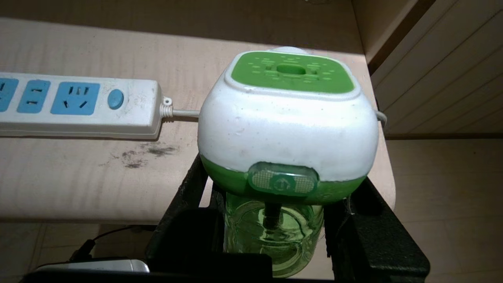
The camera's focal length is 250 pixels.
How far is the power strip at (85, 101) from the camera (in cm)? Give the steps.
True size ≈ 5.5 cm
Opposite edges: (85, 136), (86, 77)
Apparent size = √((86 - 85)² + (136 - 77)²) = 59 px
Distance = focal length · true size / apparent size = 250 · 5.5 / 59 = 23.3 cm
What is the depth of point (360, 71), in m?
0.31
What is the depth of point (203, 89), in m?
0.28
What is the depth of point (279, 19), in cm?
33.8
